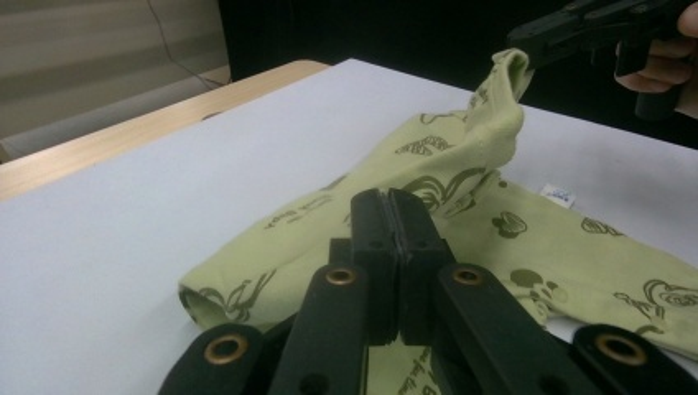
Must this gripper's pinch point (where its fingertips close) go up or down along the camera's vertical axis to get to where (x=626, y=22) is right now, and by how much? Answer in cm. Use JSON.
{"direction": "up", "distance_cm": 11.0}

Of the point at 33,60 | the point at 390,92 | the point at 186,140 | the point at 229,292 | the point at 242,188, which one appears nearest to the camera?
the point at 229,292

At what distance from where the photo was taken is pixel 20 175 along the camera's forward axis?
1.082ft

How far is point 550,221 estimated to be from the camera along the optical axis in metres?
0.277

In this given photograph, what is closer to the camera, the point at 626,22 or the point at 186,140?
the point at 626,22

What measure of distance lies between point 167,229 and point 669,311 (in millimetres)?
329

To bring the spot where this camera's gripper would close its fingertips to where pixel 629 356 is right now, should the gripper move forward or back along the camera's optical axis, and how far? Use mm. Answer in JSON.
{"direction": "back", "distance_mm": 61}

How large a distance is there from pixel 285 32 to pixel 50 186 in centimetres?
119.5

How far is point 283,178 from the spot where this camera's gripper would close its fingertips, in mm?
209

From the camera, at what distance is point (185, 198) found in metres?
0.283

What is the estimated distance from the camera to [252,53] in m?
1.301

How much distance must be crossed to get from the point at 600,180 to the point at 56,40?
4.794 ft

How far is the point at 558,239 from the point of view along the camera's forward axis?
0.263m

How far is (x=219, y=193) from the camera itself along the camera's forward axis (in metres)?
0.290

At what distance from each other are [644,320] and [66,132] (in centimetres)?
157.8

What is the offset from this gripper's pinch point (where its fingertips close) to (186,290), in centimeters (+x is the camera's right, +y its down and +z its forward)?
(-8.9, 3.8, 6.0)

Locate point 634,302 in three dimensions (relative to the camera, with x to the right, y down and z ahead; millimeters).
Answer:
(177, 65, 220)

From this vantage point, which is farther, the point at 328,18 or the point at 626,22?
the point at 328,18

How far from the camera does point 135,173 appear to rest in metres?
0.305

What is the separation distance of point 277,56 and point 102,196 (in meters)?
1.201

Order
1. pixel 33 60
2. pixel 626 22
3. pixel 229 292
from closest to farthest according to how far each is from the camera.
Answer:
pixel 229 292
pixel 626 22
pixel 33 60

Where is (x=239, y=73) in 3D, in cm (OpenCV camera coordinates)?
(-40.8, -45.7, 131.7)

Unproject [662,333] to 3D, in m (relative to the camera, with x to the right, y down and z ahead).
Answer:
(0.177, 0.078, 0.201)

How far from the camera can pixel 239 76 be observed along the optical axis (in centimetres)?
132.7

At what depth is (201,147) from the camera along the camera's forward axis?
343mm

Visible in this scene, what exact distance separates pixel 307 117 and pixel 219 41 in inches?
54.10
